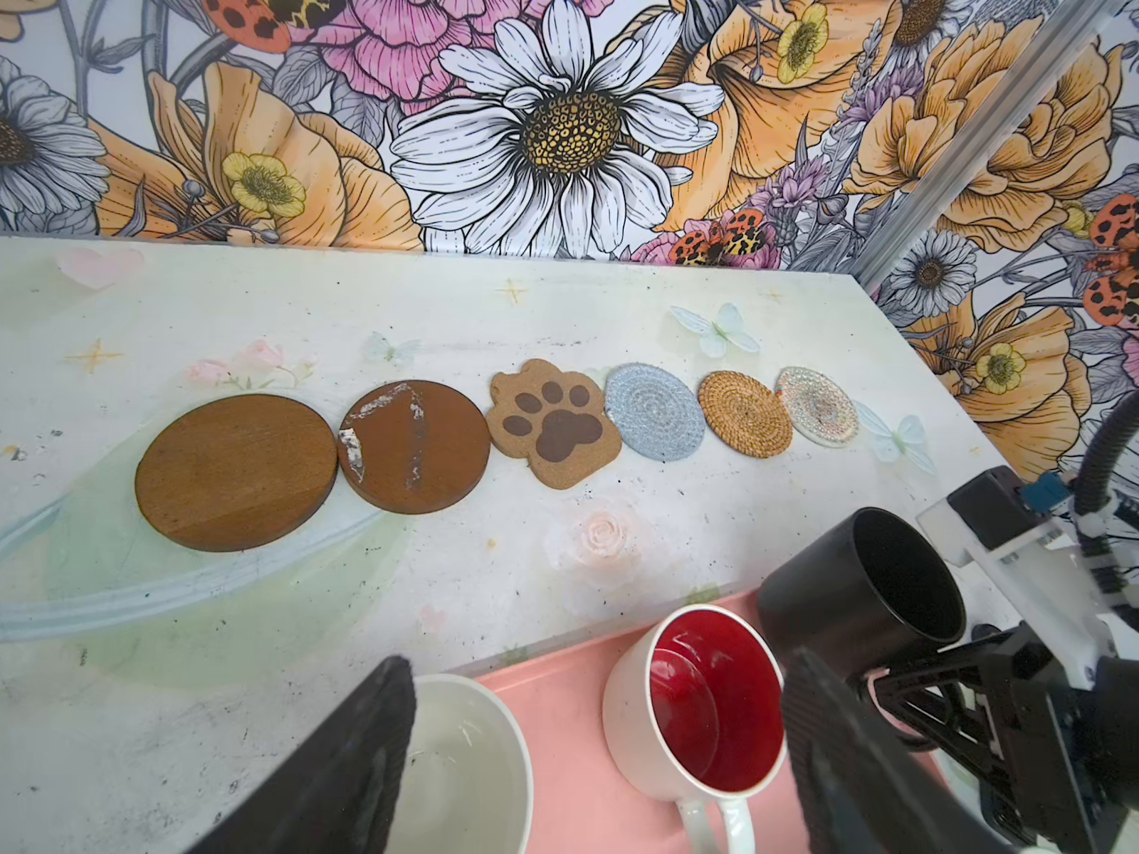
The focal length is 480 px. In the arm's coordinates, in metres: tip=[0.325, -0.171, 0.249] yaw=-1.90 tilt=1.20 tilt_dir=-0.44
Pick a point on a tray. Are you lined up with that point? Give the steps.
Tray: at (592, 813)
Going straight down, the gripper lands at: (489, 786)
Error right in the image ≈ 0.067 m
Error up in the image ≈ -0.005 m
Image right, in the arm's axes = (cos(yaw), sin(yaw)) = (cos(-1.90), sin(-1.90)) = (-0.323, -0.946)
Image up, in the arm's axes = (-sin(yaw), cos(yaw)) = (0.946, -0.323)
Move = error right · image right + error up · image up = 0.067 · (-0.323, -0.946) + (-0.005) · (0.946, -0.323) = (-0.026, -0.062) m
New position = tip + move = (0.325, -0.171) + (-0.026, -0.062) = (0.299, -0.233) m
Distance to move = √((-0.026)² + (-0.062)²) = 0.067 m
Lined up (within 0.02 m)? 0.067 ≥ 0.02, so no
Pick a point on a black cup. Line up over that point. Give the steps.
Black cup: at (863, 597)
Going straight down, the gripper lands at: (489, 786)
Error right in the image ≈ 0.198 m
Error up in the image ≈ 0.082 m
Image right, in the arm's axes = (cos(yaw), sin(yaw)) = (cos(-1.90), sin(-1.90)) = (-0.323, -0.946)
Image up, in the arm's axes = (-sin(yaw), cos(yaw)) = (0.946, -0.323)
Move = error right · image right + error up · image up = 0.198 · (-0.323, -0.946) + 0.082 · (0.946, -0.323) = (0.014, -0.214) m
New position = tip + move = (0.325, -0.171) + (0.014, -0.214) = (0.339, -0.385) m
Distance to move = √(0.014² + (-0.214)²) = 0.214 m
Lined up before the move (within 0.02 m)? 0.214 ≥ 0.02, so no
